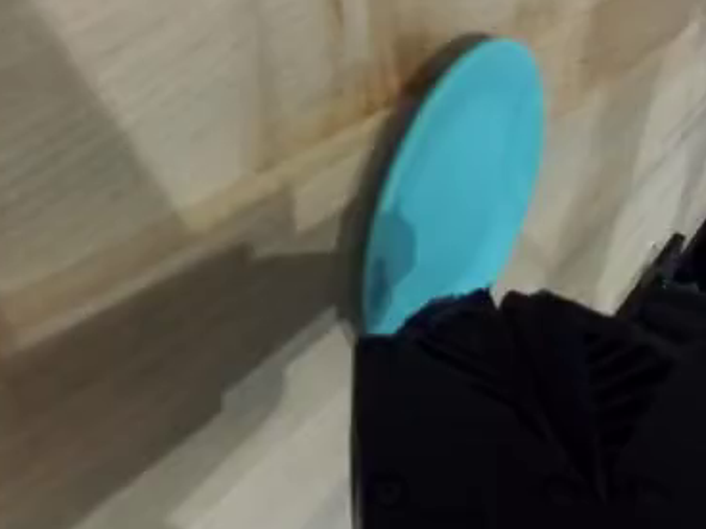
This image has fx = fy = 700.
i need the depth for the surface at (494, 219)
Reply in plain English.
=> The range from the camera to the surface at (494, 219) is 27.2 cm.
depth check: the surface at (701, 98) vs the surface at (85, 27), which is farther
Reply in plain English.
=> Of the surface at (701, 98) and the surface at (85, 27), the one with the larger depth is the surface at (701, 98).
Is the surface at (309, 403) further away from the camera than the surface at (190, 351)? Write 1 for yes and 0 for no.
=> 1
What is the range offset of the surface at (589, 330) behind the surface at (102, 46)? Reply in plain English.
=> Taking the surface at (102, 46) as the reference, the surface at (589, 330) is farther away by 5.5 cm.
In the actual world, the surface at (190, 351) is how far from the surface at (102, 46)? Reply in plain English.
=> The straight-line distance between the surface at (190, 351) and the surface at (102, 46) is 7.3 cm.
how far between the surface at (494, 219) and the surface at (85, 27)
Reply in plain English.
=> Straight-line distance, the surface at (494, 219) to the surface at (85, 27): 18.8 cm.
